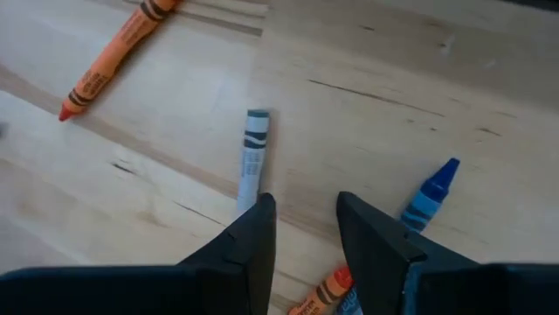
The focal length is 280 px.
lateral and vertical end effector move to the grey crayon at (x=253, y=157)	0.9 in left, 0.6 in up
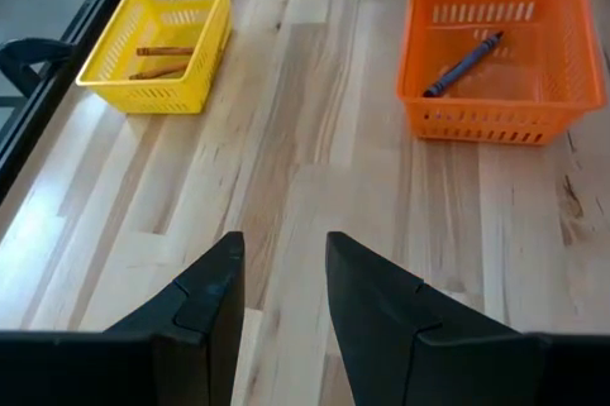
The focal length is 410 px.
lateral and vertical end effector move to the yellow tray at (x=161, y=41)	4.4 in left, 1.9 in up
